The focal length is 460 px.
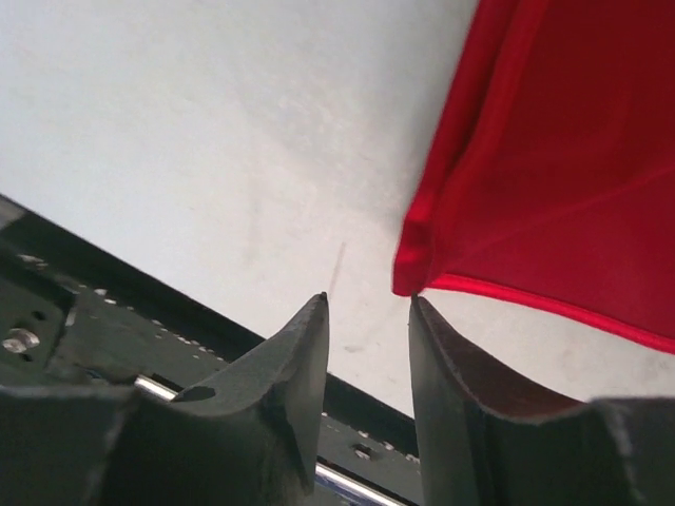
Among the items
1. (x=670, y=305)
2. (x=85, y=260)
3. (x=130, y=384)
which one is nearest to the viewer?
(x=670, y=305)

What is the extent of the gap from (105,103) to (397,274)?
127mm

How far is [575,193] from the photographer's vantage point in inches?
5.89

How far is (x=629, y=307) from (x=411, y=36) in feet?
0.44

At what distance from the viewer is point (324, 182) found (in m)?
0.17

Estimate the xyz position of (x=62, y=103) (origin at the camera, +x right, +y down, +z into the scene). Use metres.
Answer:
(-0.101, -0.055, 0.176)

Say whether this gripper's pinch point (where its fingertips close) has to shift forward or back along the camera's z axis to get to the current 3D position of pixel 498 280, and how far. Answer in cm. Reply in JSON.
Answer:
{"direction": "forward", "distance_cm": 3.0}

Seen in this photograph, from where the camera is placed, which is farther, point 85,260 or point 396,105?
point 85,260

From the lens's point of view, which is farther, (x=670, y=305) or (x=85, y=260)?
(x=85, y=260)

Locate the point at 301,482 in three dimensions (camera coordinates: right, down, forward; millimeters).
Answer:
(-7, 44, 88)

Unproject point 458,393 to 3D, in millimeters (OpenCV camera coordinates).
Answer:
(20, 23, 72)

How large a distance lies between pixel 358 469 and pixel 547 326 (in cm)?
15.6

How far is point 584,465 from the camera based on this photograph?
0.03 metres

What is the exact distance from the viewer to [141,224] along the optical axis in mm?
202

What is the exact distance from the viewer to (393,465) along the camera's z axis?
270 millimetres

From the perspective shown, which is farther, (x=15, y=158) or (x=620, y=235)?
(x=15, y=158)

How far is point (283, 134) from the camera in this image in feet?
0.54

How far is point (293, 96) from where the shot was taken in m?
0.16

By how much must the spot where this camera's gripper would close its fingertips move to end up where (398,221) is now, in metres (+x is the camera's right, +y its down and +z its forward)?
(0.014, -0.029, 0.027)

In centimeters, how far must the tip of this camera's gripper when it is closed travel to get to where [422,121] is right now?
6.4

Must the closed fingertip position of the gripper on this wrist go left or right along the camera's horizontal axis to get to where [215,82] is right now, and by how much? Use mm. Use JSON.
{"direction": "left", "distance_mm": 52}

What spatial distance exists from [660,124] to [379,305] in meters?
0.12

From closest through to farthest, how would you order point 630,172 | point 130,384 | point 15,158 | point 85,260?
point 630,172 → point 15,158 → point 85,260 → point 130,384

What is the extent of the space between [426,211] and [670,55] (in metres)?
0.09

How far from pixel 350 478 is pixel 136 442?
0.29 meters

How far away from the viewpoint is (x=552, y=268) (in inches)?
6.68

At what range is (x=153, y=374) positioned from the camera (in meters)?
0.26
